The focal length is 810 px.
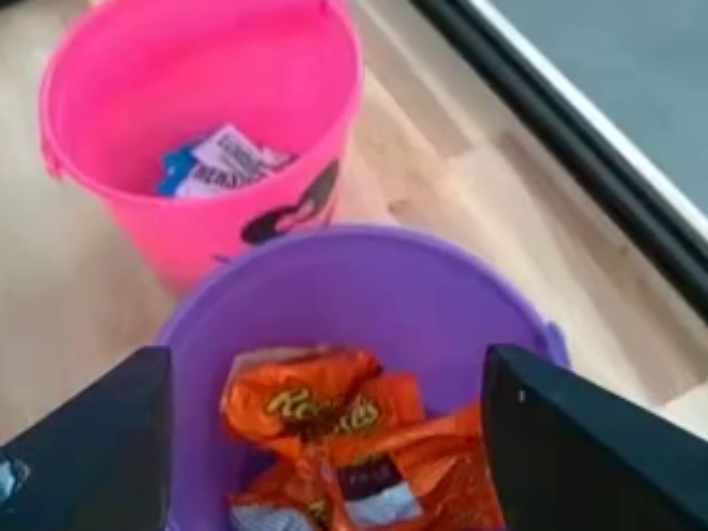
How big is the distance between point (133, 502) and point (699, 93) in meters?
1.686

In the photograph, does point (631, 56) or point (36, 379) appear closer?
point (36, 379)

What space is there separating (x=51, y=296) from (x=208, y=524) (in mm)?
183

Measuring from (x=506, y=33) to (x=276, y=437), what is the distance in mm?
299

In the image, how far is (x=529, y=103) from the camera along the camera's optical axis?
0.476 meters

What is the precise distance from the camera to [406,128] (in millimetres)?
483

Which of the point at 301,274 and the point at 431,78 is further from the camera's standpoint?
the point at 431,78

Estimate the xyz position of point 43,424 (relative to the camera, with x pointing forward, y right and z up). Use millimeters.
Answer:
(77, -30, -15)

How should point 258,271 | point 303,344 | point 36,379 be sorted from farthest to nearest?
point 36,379
point 303,344
point 258,271

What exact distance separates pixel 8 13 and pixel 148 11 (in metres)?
0.220

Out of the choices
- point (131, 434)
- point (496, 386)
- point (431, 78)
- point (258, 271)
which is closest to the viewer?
point (131, 434)

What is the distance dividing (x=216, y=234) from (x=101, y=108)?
107mm

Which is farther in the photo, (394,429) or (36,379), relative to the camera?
(36,379)

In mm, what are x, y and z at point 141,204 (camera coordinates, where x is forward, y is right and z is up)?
(324, -87, 25)

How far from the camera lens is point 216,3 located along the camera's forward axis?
16.00 inches

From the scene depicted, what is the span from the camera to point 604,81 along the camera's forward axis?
161.4 centimetres

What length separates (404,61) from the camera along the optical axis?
51.3cm

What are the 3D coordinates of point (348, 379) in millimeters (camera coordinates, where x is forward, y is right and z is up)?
(353, -3, -49)

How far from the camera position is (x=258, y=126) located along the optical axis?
464mm

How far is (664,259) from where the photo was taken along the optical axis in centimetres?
42.5

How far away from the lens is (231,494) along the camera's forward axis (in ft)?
1.137

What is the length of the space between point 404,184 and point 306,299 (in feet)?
0.494

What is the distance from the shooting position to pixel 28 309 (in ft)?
1.406
